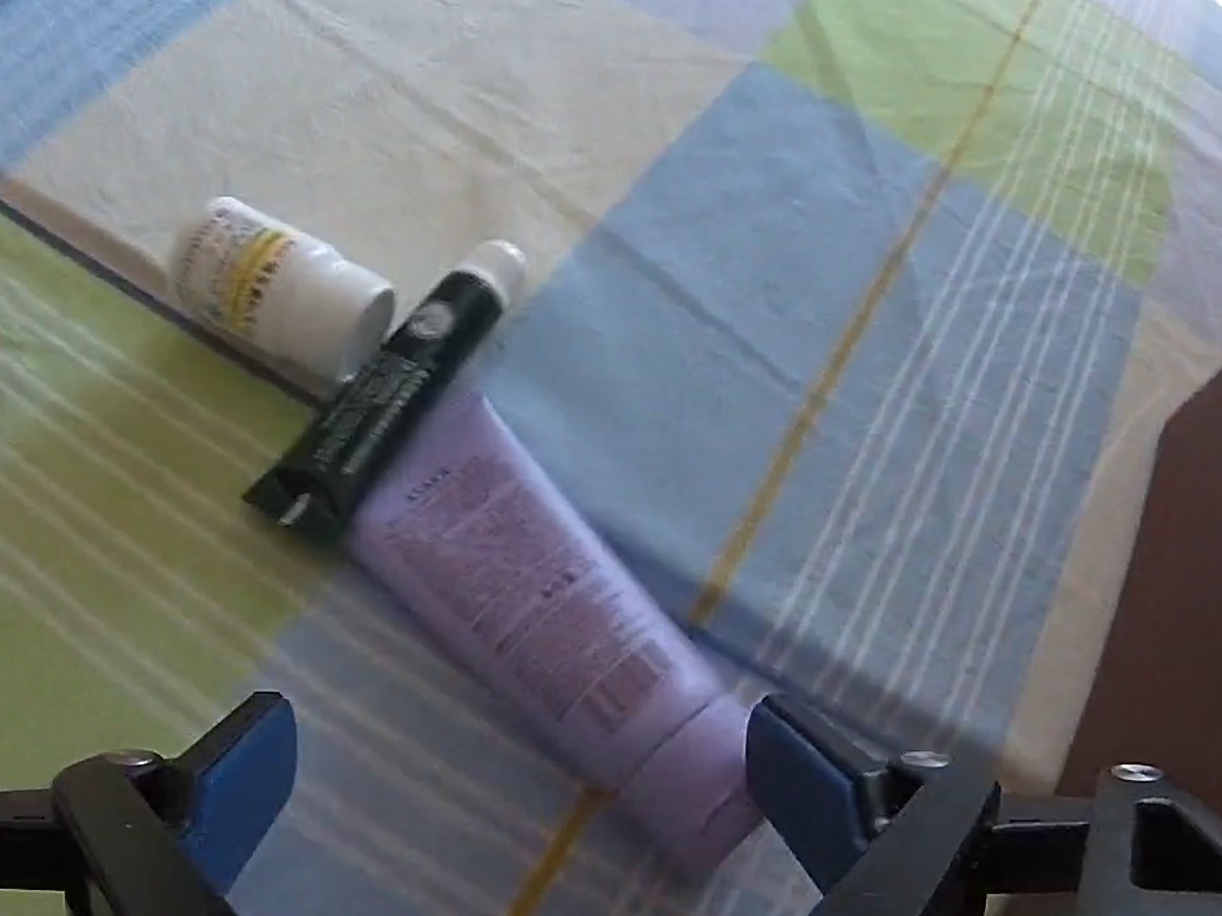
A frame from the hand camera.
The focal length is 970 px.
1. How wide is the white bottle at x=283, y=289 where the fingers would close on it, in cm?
Just about 3.0 centimetres.
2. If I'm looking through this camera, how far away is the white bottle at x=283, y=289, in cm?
The camera is 19.7 centimetres from the white bottle at x=283, y=289.
